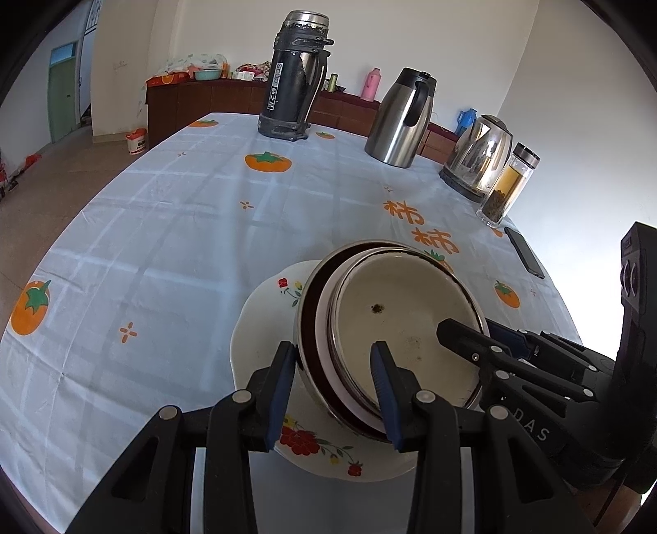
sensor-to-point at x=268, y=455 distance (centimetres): 14.3
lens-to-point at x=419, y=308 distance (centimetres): 17.6
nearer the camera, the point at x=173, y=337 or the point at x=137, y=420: point at x=137, y=420
